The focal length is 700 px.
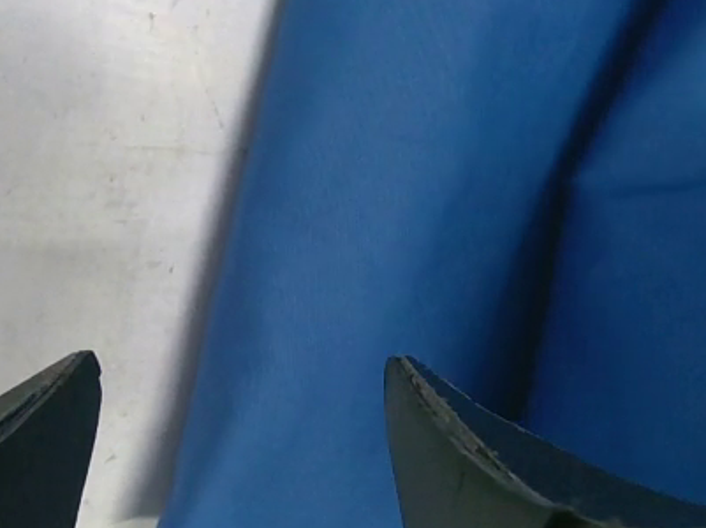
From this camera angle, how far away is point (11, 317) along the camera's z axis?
0.214 metres

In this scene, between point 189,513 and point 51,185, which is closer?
point 51,185

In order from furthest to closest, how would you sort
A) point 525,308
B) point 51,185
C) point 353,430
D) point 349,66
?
point 525,308 > point 353,430 > point 349,66 > point 51,185

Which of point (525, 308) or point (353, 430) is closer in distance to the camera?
point (353, 430)

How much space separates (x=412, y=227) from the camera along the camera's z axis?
264 millimetres

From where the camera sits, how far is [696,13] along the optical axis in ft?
0.898

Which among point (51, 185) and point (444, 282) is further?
point (444, 282)

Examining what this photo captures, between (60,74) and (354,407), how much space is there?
16.2 centimetres

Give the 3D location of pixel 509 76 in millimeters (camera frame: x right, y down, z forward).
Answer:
(56, -67, 260)

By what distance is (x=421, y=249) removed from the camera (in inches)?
10.63

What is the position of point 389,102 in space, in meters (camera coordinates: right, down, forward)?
(0.012, -0.056, 0.249)

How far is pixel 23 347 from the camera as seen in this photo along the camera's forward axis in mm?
220

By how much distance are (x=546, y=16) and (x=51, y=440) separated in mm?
229

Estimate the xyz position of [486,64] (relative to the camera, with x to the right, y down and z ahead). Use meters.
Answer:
(0.046, -0.070, 0.254)

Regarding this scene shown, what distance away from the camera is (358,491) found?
0.969 ft

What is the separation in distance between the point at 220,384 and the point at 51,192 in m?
0.091

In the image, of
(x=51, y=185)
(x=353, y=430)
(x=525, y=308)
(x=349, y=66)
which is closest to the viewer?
(x=51, y=185)

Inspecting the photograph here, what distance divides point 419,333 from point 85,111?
0.151 meters

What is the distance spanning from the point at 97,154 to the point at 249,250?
0.063 metres

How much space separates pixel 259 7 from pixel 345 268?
101 millimetres

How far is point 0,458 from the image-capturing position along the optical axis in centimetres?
8.8

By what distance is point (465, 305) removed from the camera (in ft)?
0.963

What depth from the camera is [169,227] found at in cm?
25.1
